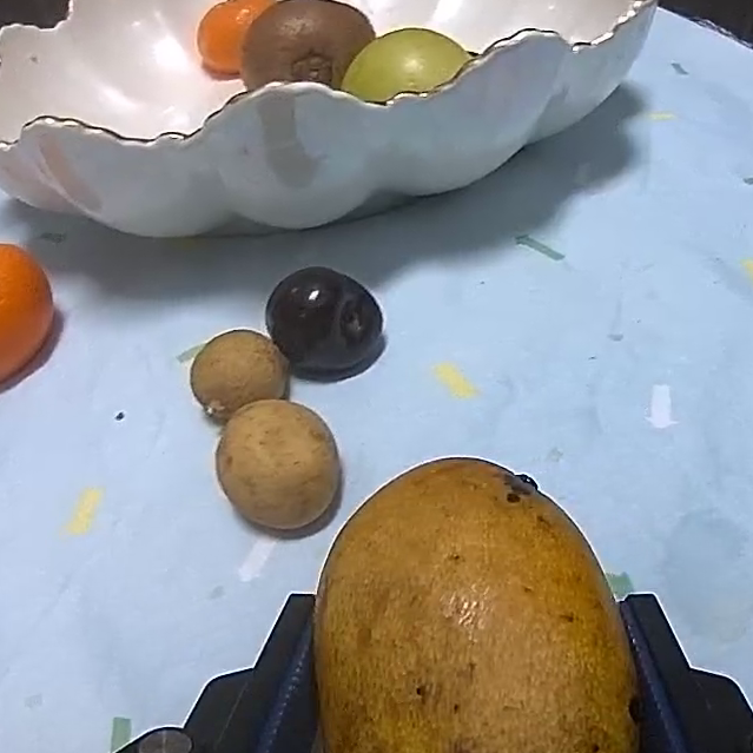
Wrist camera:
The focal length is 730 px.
### If the picture were rotated 270 degrees clockwise, would the small brown fruit @ (239,367) appear below or above the speckled yellow mango?
Below.

### Which side of the speckled yellow mango needs a block so the dark round fruit @ (324,319) can't slide sideways into it, right or left, from the camera's view?
Left.

### Suppose someone pokes the small brown fruit @ (239,367) so it slides right in the picture; does it go toward the centre or away from the centre of the frame?
Toward the centre.

### If the gripper always grabs whichever remaining object is closest to the camera, would it grab the dark round fruit @ (324,319) later than the speckled yellow mango?
Yes.

### Under the rule 'ignore the speckled yellow mango unless it is the nearer of it and the dark round fruit @ (324,319) to the lens', is the speckled yellow mango ignored?
No.

